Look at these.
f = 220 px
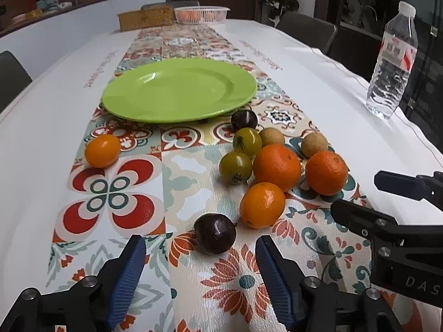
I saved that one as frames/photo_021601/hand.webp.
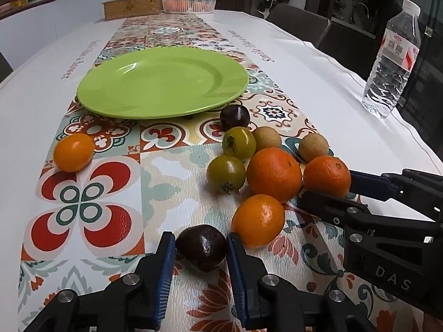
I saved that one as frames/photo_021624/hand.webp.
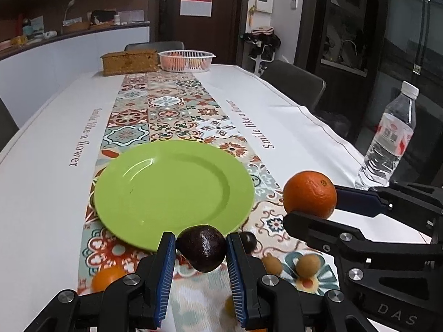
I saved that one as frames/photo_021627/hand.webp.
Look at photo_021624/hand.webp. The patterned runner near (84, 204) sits 154 millimeters from the camera.
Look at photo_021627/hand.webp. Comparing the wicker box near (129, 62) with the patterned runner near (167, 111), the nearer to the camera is the patterned runner.
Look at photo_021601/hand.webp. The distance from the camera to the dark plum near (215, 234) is 140 millimeters.
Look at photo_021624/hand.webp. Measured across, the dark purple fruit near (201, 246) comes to 28 millimeters.
